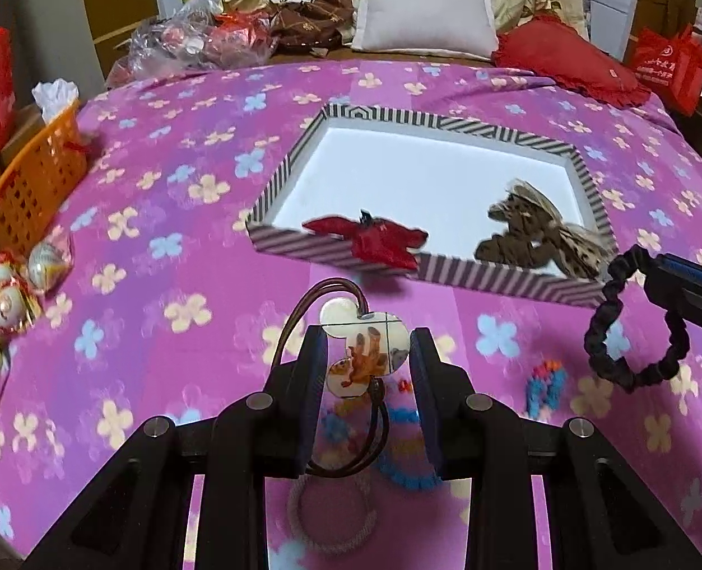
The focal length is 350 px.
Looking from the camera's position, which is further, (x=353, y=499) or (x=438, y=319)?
(x=438, y=319)

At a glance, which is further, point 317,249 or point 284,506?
point 317,249

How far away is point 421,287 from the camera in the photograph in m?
0.277

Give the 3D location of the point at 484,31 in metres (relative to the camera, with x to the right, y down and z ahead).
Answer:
(0.362, -0.686, 0.702)

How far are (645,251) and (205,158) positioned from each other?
46.4 centimetres

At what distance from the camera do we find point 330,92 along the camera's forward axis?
50.8 centimetres

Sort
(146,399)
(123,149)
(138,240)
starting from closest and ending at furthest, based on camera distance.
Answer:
(146,399), (138,240), (123,149)

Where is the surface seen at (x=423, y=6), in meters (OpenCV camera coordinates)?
(0.186, -0.737, 0.685)

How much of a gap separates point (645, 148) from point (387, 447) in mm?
671

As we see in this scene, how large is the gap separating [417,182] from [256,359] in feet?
0.794

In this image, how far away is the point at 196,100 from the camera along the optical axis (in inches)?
20.78

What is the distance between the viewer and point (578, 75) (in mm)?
552

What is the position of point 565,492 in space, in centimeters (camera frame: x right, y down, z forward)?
(4.5, 4.6, 5.4)

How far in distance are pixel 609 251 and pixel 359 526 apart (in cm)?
28.1

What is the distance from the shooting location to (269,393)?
0.287 ft

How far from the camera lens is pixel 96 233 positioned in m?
0.324

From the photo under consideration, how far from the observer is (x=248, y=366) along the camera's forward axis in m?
0.240

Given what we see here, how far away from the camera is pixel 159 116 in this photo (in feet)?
1.635

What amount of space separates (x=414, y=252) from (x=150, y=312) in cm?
22.9

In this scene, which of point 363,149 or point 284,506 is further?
point 363,149

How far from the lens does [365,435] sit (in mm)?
209

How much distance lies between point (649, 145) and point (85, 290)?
907 mm

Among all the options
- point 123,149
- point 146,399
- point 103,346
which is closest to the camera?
point 146,399
